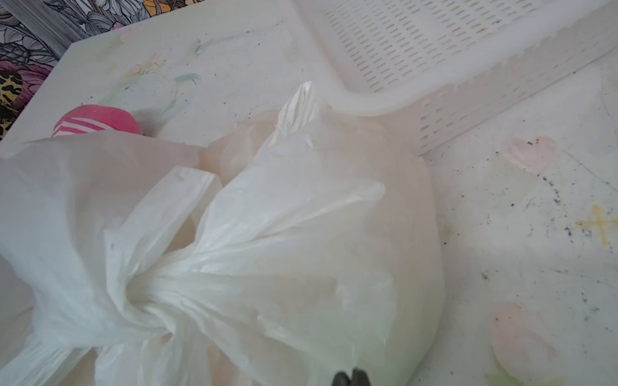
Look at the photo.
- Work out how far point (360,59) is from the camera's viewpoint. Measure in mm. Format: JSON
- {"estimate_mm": 341}
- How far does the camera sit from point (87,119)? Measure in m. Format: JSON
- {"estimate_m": 0.396}
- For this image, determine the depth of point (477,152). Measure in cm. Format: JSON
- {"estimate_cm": 23.8}
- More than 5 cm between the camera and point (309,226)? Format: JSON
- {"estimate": true}
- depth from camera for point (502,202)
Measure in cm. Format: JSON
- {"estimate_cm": 21.2}
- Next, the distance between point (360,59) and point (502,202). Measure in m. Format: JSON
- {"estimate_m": 0.208}
